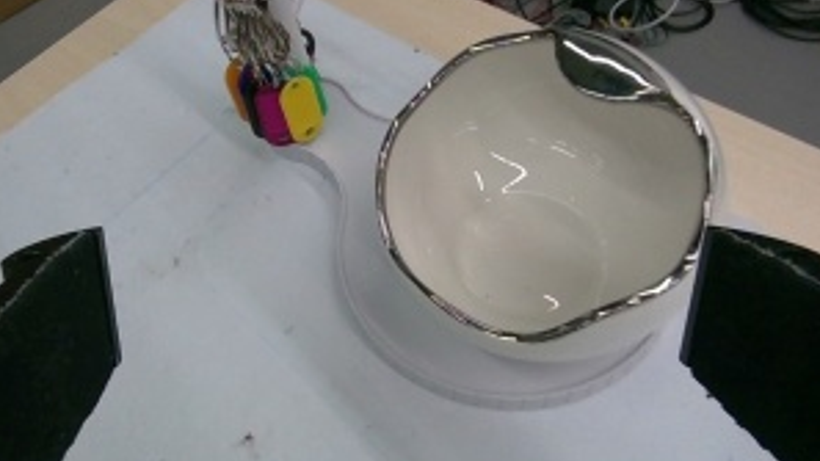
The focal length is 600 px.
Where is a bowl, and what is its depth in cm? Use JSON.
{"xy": [548, 169], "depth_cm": 28.5}
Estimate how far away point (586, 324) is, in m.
0.202
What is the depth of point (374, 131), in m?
0.355
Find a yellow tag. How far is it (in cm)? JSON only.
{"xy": [299, 95], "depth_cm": 33.1}
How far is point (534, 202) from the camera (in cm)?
29.4
